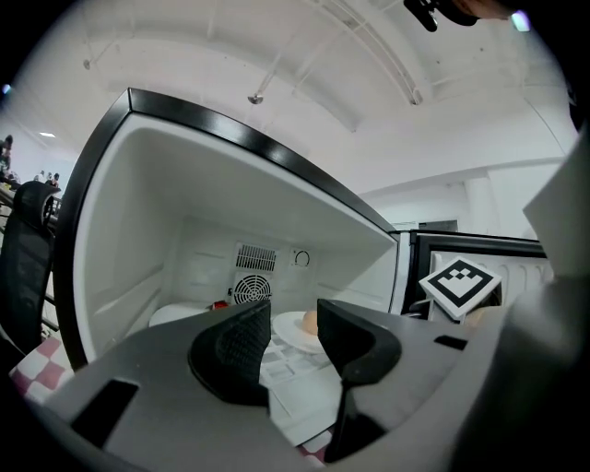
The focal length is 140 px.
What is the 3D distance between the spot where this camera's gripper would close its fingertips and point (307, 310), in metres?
0.290

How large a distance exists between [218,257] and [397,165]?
2.210 metres

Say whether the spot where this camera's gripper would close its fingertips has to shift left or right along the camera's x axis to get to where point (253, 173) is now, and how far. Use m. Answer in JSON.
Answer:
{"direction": "left", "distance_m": 0.037}

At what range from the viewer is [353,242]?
24.6cm

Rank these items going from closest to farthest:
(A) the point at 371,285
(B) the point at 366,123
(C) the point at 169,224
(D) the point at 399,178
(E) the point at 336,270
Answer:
(C) the point at 169,224 → (A) the point at 371,285 → (E) the point at 336,270 → (D) the point at 399,178 → (B) the point at 366,123

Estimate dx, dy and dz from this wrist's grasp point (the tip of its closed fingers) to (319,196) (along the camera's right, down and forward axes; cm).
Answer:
(1.3, -8.6, 0.5)

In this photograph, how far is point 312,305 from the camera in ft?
1.137

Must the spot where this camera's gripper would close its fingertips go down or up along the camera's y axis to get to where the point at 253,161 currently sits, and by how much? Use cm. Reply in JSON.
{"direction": "up", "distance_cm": 10.1}

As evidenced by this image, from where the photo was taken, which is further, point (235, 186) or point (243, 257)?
point (243, 257)

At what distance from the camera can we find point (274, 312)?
0.994ft

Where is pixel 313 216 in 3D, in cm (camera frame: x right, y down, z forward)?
(2.2, -2.1, 15.5)

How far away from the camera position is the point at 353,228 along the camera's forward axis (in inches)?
6.86

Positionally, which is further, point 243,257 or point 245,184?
point 243,257

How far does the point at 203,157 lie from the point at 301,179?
7.2cm

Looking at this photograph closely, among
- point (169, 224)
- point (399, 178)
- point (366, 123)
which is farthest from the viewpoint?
point (366, 123)

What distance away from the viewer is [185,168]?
0.083 m

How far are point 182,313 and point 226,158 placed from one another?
23.4cm

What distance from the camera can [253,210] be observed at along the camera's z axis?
0.162 m

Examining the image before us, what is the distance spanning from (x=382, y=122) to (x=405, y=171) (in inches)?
43.72

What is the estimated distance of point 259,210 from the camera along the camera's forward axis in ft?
0.529

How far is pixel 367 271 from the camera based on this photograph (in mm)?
258

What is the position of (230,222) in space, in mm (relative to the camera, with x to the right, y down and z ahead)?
(-120, -22, 243)

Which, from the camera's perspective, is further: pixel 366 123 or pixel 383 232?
pixel 366 123

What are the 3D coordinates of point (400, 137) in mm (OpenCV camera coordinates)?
(1524, -1401, 1471)

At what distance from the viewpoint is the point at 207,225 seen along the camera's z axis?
9.37 inches

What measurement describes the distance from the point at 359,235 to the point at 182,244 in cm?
30.1

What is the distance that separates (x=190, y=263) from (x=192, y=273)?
0.019 meters
